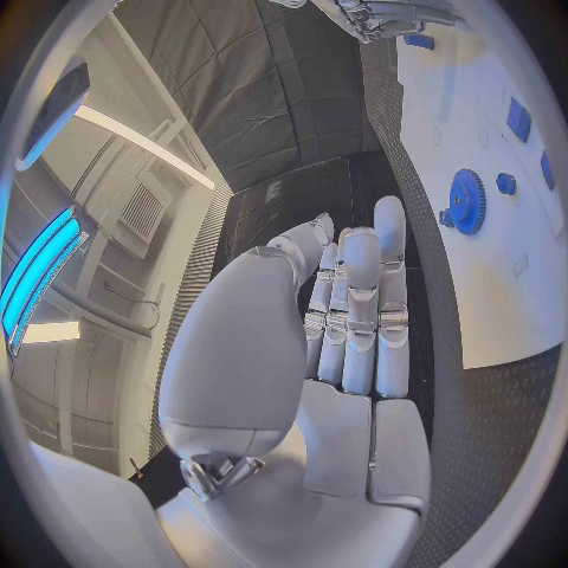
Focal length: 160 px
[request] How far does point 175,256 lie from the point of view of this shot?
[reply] 144.5 centimeters
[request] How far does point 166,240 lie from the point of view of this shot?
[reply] 158.3 centimeters
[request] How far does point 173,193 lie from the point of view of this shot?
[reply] 168.0 centimeters
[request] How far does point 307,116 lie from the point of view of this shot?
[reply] 78.8 centimeters
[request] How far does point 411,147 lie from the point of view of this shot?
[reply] 21.5 centimeters
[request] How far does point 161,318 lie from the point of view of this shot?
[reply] 127.1 centimeters
